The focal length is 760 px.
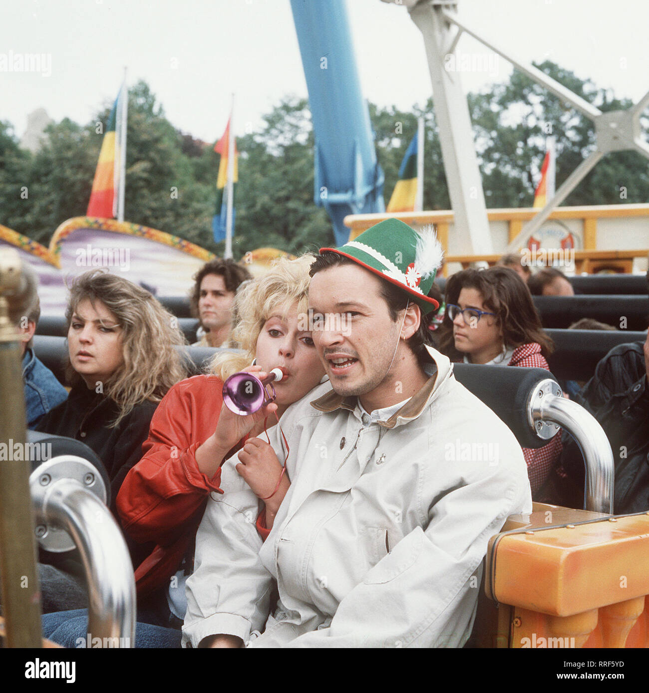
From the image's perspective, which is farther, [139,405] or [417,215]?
[417,215]

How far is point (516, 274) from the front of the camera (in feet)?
10.2

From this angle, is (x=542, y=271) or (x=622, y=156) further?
(x=622, y=156)

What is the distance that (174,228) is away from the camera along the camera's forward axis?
2347cm

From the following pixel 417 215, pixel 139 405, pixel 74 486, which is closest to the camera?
pixel 74 486

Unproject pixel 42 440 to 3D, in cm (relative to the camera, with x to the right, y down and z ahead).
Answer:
(-37, 12, 99)

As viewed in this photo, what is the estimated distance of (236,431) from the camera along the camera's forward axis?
1.57 meters

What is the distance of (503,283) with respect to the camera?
119 inches

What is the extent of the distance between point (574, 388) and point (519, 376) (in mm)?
2006

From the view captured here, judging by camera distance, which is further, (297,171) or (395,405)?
(297,171)

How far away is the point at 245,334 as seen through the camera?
1.85 meters

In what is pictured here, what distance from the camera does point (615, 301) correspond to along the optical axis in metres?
3.88

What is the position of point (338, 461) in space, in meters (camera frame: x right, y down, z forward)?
(0.03, 0.23, 1.49)

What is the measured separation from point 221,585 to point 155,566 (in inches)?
10.1

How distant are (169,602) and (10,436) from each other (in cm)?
119

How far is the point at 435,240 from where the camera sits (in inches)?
66.5

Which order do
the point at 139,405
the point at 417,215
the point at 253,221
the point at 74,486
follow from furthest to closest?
the point at 253,221 → the point at 417,215 → the point at 139,405 → the point at 74,486

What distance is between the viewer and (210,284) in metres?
3.99

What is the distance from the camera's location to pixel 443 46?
7.93 meters

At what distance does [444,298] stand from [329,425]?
2139 millimetres

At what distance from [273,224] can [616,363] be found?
974 inches

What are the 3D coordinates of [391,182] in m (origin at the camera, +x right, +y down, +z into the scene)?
(2.54, -6.23, 29.06)

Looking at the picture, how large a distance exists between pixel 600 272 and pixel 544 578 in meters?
7.01
